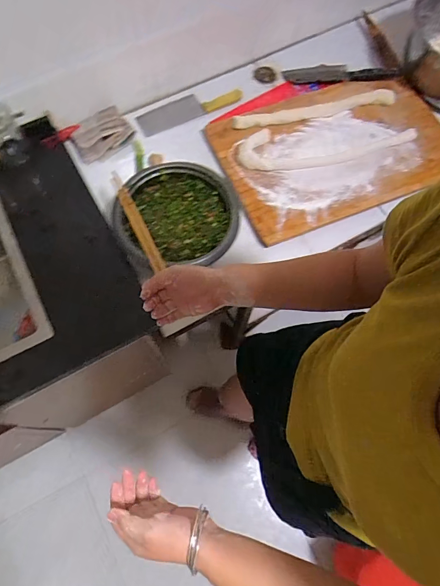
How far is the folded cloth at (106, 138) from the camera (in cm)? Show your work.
Edge pixels: (76, 151), (125, 117)
Real span ≈ 15.1 cm
Span in pixels = √((125 − 76)² + (151 − 117)²) = 60 px
Focal length ≈ 360 px
Distance = focal length × real span / span in pixels = 360 × 15.1 / 60 = 90.6 cm
